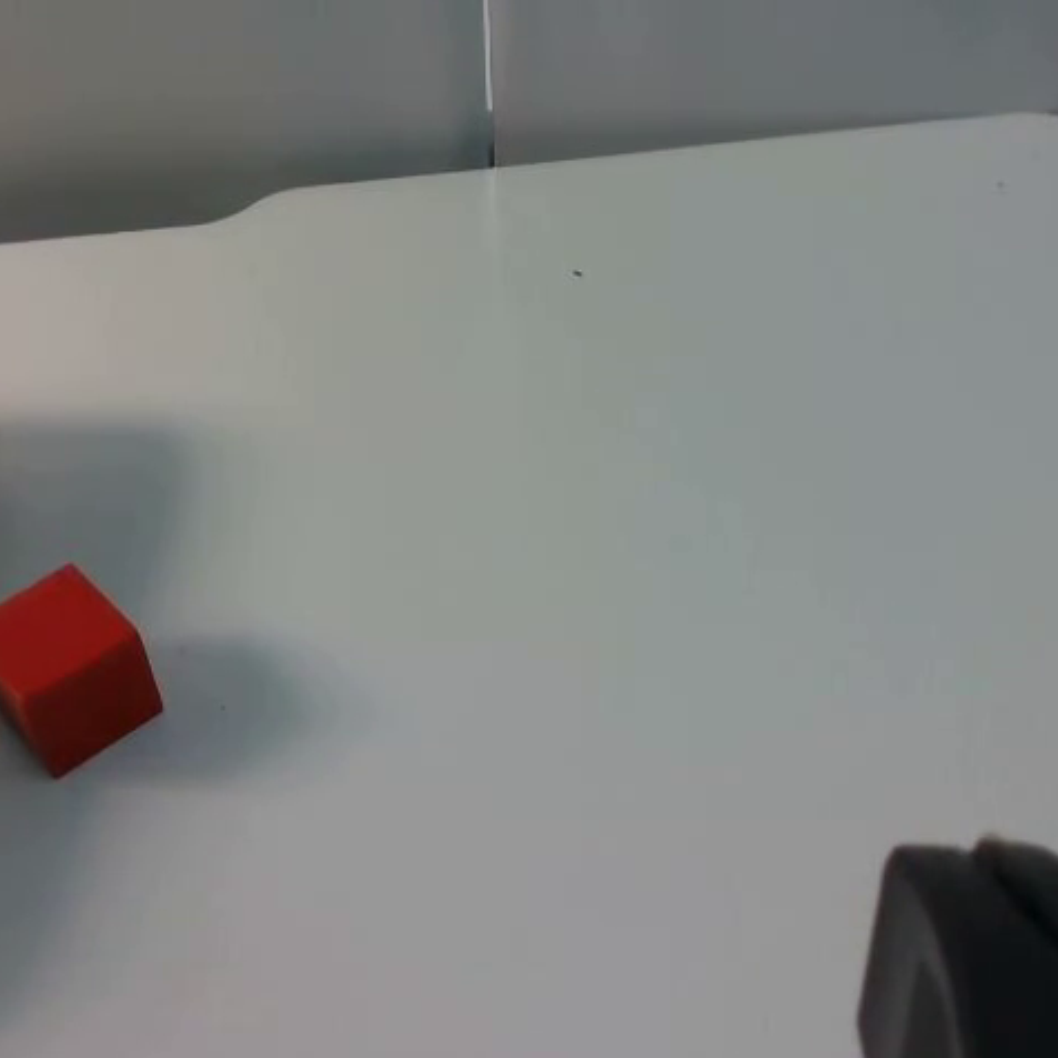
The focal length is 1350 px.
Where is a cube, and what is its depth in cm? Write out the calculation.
Location: (59, 655)
Edge pixels: (20, 593), (113, 740)
Size in the image = √((113 − 20)² + (740 − 593)²) = 174 px
Physical size ≈ 6.6 cm
Depth = focal length × physical size / size in the image = 1350 × 6.6 / 174 = 51.2 cm
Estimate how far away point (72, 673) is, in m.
0.496
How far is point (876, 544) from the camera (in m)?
0.582
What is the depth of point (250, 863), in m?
0.491
